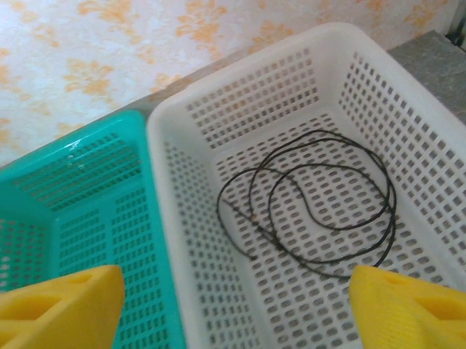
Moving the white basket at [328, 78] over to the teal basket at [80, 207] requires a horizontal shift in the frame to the left.
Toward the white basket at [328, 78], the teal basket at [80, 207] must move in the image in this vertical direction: up.
